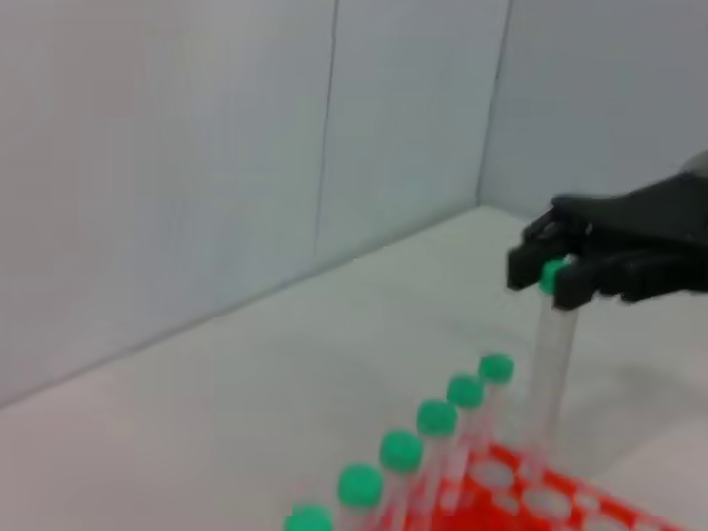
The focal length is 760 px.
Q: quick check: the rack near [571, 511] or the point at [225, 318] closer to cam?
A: Looks like the rack near [571, 511].
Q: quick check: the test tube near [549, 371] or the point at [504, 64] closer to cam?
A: Looks like the test tube near [549, 371].
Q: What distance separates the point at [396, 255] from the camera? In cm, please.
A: The point at [396, 255] sits about 89.9 cm away.
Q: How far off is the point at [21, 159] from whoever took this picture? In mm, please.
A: Somewhere near 502 mm.
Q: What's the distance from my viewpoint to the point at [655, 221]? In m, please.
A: Depth: 0.442 m.
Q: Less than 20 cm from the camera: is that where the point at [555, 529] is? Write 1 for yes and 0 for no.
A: 0
